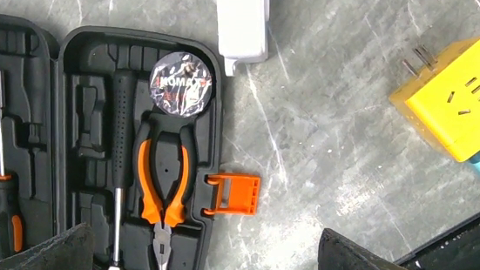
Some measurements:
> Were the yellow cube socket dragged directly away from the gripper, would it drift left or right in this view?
right
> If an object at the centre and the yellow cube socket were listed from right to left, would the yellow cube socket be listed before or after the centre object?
before
